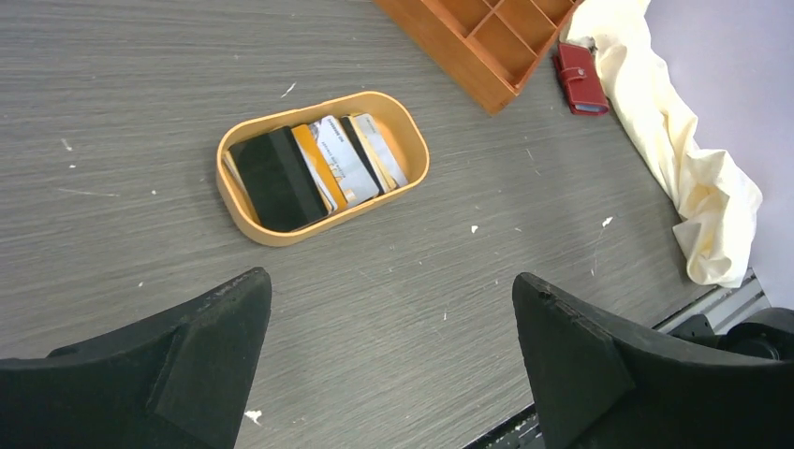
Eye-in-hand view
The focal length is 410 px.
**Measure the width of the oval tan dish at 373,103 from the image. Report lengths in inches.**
4.3

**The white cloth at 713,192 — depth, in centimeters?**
58.8

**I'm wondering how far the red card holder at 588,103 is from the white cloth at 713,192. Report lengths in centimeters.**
22.5

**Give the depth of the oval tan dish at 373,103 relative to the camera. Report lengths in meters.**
0.398

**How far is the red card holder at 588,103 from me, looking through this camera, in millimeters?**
589

